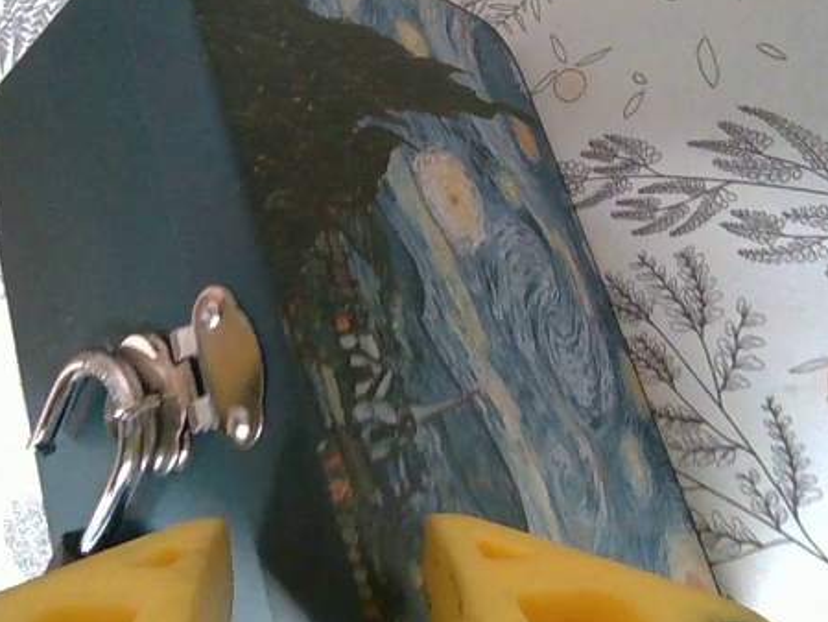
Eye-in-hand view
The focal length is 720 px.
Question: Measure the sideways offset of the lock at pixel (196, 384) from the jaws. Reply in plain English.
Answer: 1.9 centimetres left, approximately.

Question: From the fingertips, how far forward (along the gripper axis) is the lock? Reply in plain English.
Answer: Still 2.0 centimetres.

